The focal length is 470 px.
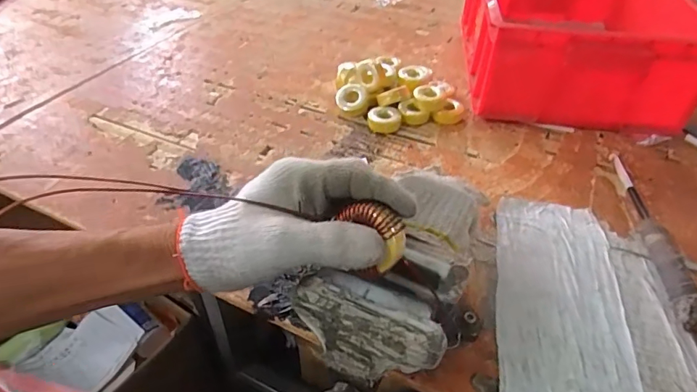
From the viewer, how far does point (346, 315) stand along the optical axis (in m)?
0.317

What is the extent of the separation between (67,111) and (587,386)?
777 millimetres

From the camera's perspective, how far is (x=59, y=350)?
0.950 m

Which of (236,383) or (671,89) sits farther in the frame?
(236,383)

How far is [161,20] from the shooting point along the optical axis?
1023 mm

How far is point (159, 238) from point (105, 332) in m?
0.779

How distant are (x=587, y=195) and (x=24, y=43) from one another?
102.9 centimetres

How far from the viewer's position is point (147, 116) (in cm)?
72.5

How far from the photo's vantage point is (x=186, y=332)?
3.195 ft

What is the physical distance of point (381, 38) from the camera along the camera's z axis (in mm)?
943

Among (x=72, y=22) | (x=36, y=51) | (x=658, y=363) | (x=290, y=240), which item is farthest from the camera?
(x=72, y=22)

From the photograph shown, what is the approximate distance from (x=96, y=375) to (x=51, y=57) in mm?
606

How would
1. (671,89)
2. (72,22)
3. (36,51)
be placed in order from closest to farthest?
(671,89) < (36,51) < (72,22)

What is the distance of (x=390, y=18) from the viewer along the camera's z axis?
1018mm

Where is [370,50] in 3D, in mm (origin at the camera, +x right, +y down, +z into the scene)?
(43, -281, 907)

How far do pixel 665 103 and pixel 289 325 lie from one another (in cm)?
59.0

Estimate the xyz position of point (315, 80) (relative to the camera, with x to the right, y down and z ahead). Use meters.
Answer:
(-0.057, -0.202, 0.815)

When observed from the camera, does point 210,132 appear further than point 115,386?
No

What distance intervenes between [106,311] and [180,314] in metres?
0.149

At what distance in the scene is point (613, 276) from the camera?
0.498 m

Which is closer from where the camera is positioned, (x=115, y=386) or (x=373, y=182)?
(x=373, y=182)

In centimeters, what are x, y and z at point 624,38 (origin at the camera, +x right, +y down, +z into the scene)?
(35.3, -20.2, 60.8)

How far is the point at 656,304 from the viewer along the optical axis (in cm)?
47.2
